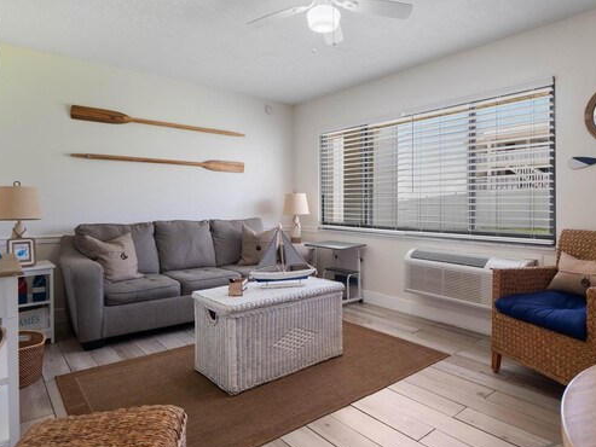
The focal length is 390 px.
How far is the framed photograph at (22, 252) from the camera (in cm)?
304.9
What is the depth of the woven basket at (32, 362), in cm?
229.7
